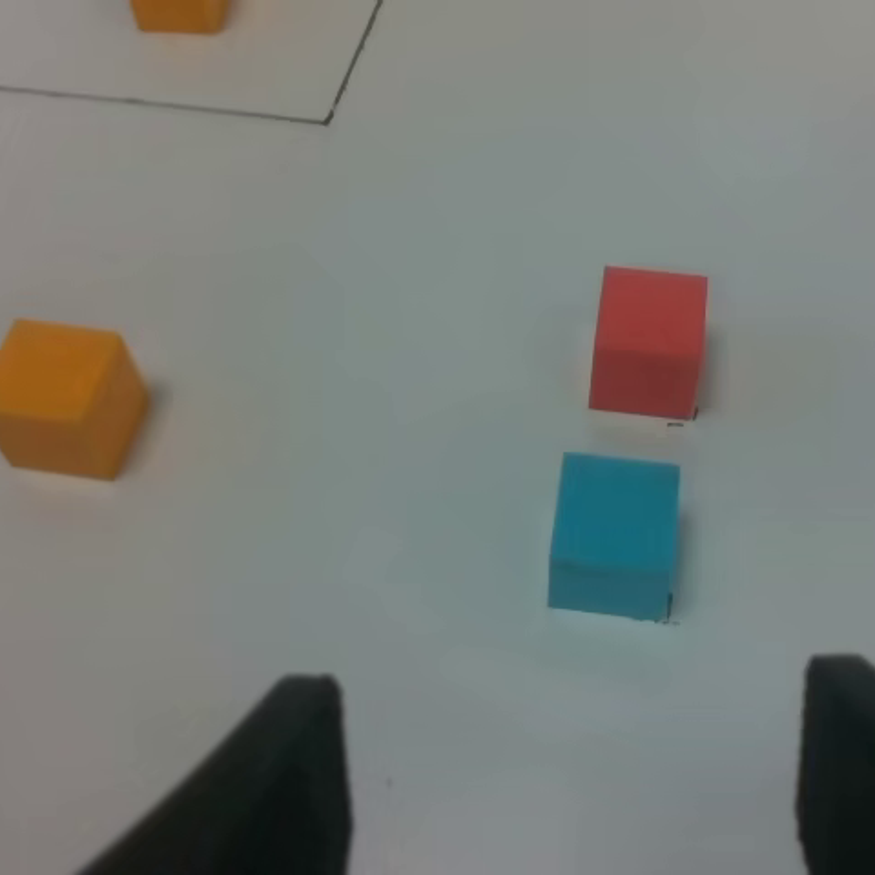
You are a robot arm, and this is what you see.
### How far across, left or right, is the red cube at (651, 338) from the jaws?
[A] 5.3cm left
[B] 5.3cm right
[B] 5.3cm right

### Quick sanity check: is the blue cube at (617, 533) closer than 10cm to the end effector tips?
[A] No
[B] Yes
[A] No

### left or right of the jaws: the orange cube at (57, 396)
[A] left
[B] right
[A] left

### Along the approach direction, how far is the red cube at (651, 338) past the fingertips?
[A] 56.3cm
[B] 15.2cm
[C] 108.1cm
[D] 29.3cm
[D] 29.3cm

